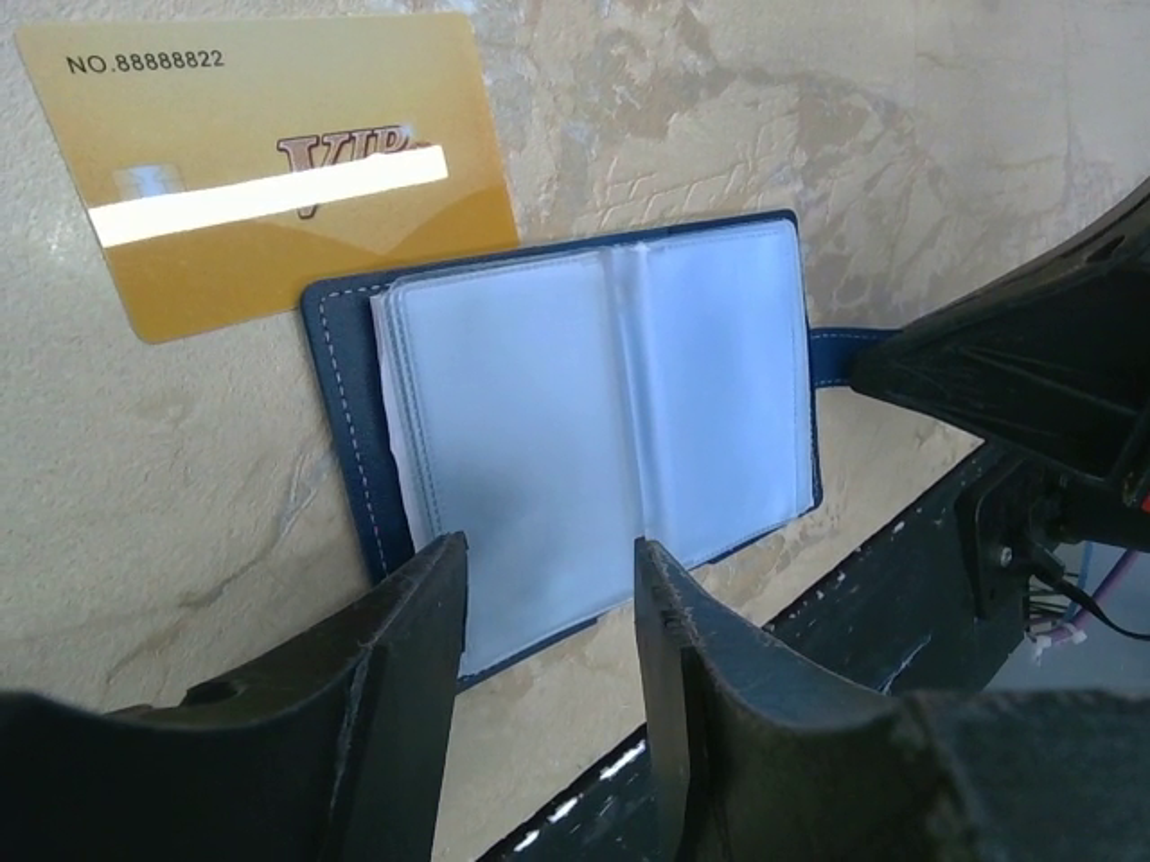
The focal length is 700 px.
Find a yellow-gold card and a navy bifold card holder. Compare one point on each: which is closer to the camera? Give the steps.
Yellow-gold card: pixel (254, 160), depth ~ 13.5 cm
Navy bifold card holder: pixel (561, 403), depth ~ 17.4 cm
Comparison: 13.5 < 17.4
Closer to the camera: yellow-gold card
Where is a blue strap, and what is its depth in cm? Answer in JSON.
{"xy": [836, 345], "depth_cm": 25.2}
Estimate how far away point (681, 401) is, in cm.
19.8
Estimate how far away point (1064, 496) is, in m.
0.35
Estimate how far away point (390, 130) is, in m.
0.15
